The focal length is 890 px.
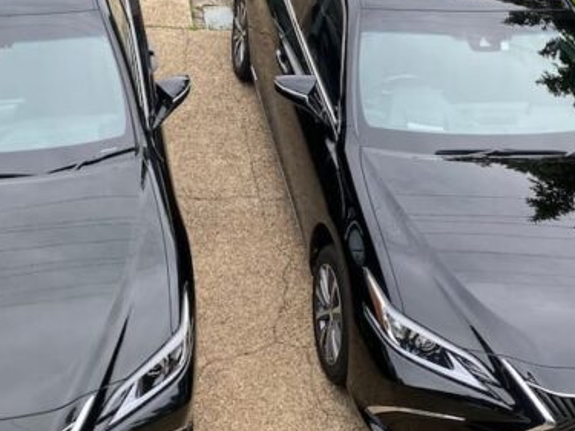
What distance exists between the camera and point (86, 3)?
4.41m

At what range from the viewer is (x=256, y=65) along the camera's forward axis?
19.2 feet

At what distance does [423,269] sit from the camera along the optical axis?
3951 millimetres

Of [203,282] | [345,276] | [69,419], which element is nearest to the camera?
[69,419]

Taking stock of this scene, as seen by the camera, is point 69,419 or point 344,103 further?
point 344,103

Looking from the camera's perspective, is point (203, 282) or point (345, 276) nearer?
point (345, 276)

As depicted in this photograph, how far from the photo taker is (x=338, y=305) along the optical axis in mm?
4333

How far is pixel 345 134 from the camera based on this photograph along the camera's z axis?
4.44 meters

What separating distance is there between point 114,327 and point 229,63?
3506mm

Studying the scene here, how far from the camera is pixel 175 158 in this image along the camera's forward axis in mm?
5689

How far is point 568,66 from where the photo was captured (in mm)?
4872

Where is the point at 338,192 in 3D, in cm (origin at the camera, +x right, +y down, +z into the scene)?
(24, -12, 436)

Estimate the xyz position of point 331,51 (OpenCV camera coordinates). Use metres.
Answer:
(0.23, -0.87, 4.72)

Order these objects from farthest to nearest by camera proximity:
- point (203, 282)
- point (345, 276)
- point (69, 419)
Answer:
point (203, 282)
point (345, 276)
point (69, 419)

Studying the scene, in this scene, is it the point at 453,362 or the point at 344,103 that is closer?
the point at 453,362

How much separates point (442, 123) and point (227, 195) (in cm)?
152

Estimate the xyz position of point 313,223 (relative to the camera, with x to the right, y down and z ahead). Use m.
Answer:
(0.13, 0.04, 4.68)

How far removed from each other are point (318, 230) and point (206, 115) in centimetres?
181

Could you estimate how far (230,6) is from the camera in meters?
7.34

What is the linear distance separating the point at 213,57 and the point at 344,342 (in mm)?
3108

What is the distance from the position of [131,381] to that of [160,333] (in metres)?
0.23

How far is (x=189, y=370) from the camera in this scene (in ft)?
11.9

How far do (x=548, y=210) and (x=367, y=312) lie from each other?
1024mm
